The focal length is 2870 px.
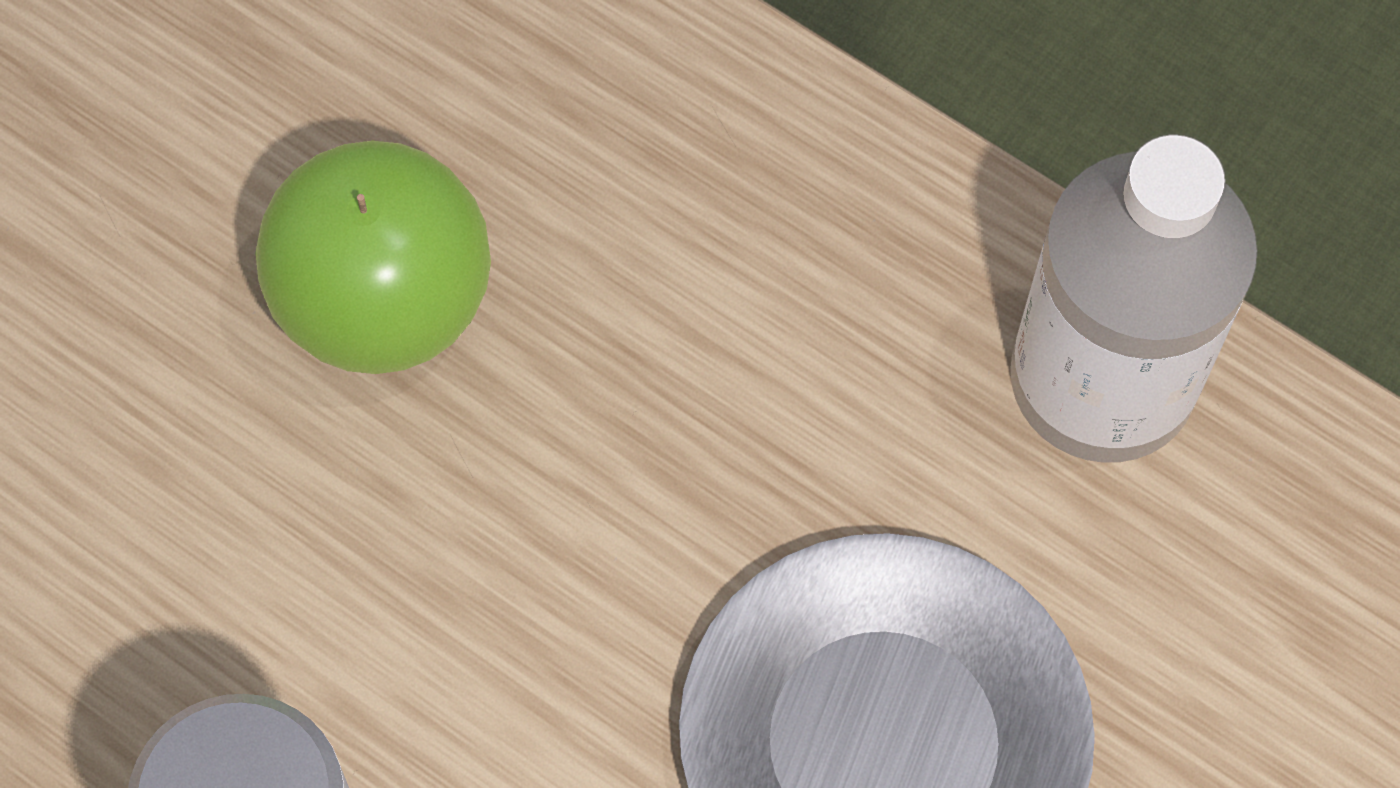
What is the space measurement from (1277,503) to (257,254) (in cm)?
37.8

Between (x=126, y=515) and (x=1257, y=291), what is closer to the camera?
(x=126, y=515)

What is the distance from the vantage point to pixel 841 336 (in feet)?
3.484

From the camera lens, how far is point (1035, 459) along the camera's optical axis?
104.4cm

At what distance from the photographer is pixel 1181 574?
3.373 ft

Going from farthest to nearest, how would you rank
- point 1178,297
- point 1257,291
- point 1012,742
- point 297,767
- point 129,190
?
1. point 1257,291
2. point 129,190
3. point 1012,742
4. point 1178,297
5. point 297,767

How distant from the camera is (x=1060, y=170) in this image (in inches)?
83.88

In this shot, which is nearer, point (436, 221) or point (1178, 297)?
point (1178, 297)

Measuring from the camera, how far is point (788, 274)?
1.071 m

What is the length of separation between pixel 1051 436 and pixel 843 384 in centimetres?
7.8

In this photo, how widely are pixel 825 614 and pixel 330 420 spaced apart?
0.195m

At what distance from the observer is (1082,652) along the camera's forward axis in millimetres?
1017

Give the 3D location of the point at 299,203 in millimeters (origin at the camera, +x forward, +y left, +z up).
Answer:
(1001, 140, 67)

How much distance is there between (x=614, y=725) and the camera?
1.005m

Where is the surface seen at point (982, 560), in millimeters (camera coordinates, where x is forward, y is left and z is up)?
(1010, -100, -59)

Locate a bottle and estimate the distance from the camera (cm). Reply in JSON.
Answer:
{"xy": [1132, 301], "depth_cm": 93.3}

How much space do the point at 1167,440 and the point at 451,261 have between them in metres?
0.268

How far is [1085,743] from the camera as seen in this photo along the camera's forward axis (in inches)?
38.78
